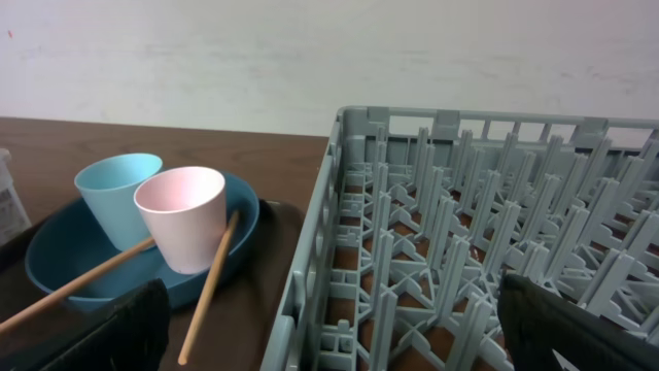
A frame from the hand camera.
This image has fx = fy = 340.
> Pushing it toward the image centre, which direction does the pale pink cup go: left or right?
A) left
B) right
B
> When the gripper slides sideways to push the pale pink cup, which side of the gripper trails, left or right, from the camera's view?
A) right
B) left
A
